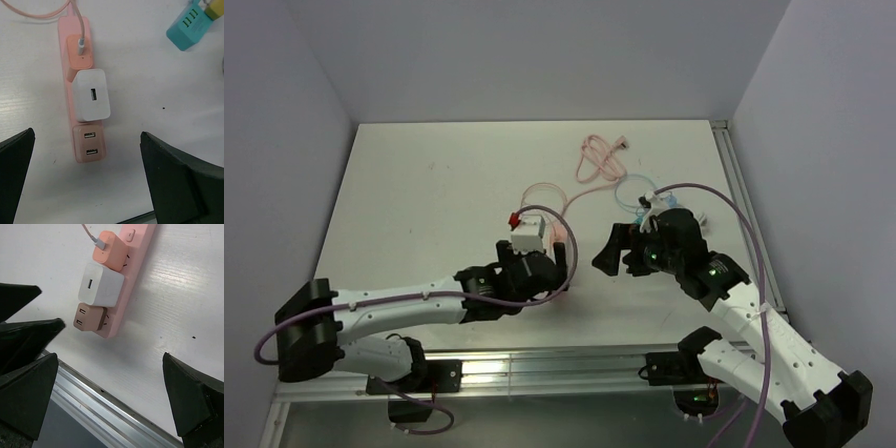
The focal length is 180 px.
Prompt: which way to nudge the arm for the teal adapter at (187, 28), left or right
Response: right

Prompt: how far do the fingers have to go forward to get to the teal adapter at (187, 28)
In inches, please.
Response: 9in

